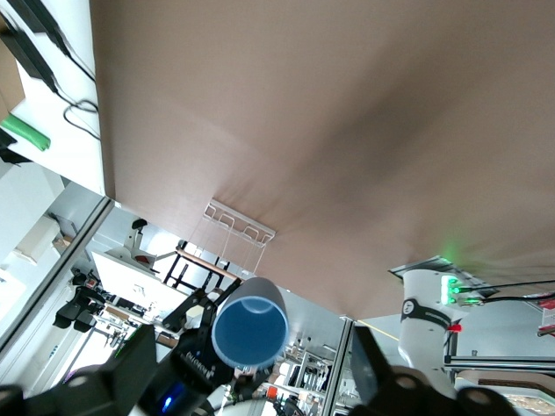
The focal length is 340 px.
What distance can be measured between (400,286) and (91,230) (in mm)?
1138

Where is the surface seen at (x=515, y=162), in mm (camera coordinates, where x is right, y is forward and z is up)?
(405, 569, 77)

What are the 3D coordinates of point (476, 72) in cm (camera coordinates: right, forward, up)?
(27.8, 46.8, 18.9)

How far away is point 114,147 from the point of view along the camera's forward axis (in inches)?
39.34

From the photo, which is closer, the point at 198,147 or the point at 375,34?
the point at 375,34

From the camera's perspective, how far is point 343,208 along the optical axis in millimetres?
860

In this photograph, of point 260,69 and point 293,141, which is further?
point 293,141

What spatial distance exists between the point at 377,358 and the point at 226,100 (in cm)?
64.2

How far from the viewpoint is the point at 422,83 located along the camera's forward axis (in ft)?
1.674

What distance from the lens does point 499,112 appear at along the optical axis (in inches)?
19.92

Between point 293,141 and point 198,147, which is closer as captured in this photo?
point 293,141

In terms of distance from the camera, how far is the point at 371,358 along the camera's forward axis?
119mm

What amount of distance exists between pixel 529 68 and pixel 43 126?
1215 mm

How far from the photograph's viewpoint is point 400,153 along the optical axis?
64.0cm

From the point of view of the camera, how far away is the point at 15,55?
0.766 m

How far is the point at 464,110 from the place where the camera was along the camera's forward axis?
1.711 ft

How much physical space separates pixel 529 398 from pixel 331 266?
115.0cm
